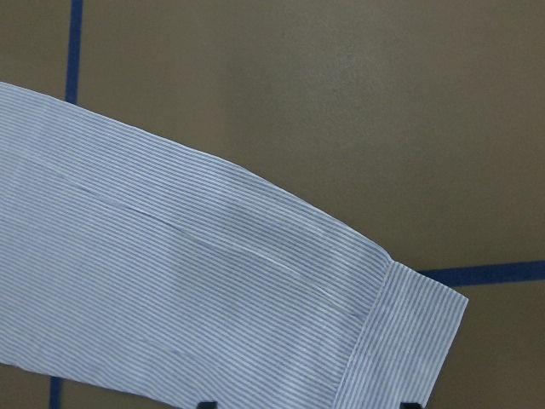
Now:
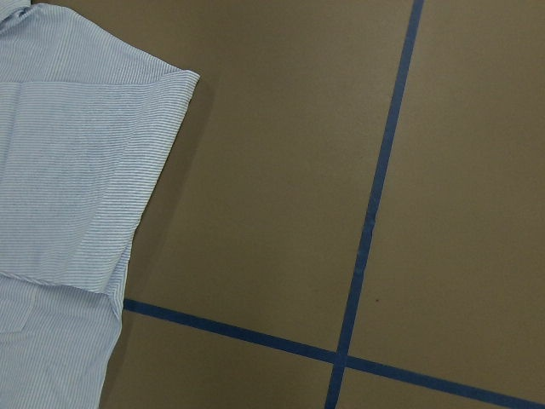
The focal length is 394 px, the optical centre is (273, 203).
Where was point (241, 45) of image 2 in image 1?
out of view
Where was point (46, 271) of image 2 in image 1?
out of view
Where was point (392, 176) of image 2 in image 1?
[84, 61]
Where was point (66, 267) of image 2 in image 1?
out of view
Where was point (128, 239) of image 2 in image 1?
out of view
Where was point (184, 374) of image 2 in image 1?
out of view
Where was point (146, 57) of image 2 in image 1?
out of view
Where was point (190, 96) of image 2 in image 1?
out of view
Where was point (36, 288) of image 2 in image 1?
out of view
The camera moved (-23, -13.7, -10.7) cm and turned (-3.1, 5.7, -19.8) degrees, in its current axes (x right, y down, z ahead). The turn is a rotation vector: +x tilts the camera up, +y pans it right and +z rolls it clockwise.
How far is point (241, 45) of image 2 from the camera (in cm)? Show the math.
Same point in image 1: out of view, so can't triangulate
Depth ≈ 39.7 cm
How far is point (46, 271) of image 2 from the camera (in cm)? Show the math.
Same point in image 1: out of view, so can't triangulate
Depth ≈ 35.6 cm
